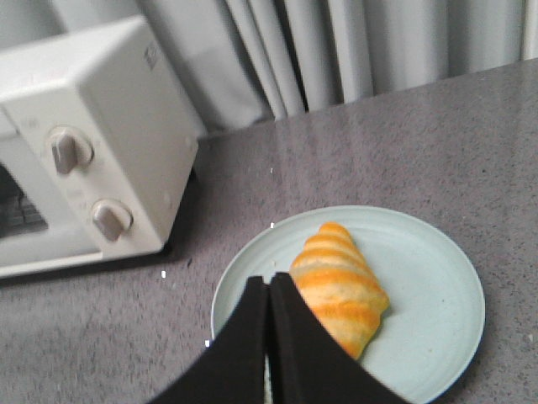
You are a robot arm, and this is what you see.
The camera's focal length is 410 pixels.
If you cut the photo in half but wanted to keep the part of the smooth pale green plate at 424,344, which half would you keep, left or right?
right
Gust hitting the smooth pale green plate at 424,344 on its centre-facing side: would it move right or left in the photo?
right
